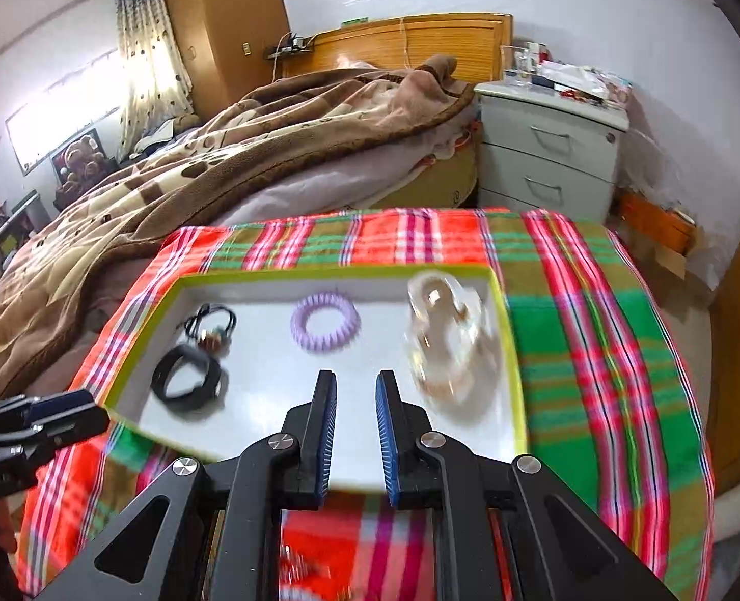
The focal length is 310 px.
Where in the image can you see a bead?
(210, 324)

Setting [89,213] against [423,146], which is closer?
[423,146]

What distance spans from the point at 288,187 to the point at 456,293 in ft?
1.367

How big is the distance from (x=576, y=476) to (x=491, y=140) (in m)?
0.809

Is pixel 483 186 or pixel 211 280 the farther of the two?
pixel 483 186

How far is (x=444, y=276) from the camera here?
8.37 inches

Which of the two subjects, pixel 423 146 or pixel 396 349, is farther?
pixel 423 146

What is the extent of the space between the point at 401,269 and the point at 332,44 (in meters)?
1.688

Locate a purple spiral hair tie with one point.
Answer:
(325, 320)

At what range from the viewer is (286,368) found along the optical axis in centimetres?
21.3

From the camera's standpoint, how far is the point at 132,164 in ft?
4.784

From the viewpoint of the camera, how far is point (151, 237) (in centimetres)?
43.8

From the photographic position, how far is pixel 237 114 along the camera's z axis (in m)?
1.055

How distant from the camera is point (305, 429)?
0.083m

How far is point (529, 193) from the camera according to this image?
72.8cm

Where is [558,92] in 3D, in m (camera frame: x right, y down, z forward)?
(0.506, -0.546, 0.578)

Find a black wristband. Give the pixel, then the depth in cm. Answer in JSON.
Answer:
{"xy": [187, 378], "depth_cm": 21.3}

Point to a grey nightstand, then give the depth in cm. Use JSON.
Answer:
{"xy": [548, 143], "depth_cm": 60.7}

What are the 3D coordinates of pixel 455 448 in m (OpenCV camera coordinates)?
(0.023, 0.038, 0.074)

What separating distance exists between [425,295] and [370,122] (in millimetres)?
572

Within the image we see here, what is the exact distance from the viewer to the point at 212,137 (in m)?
0.867
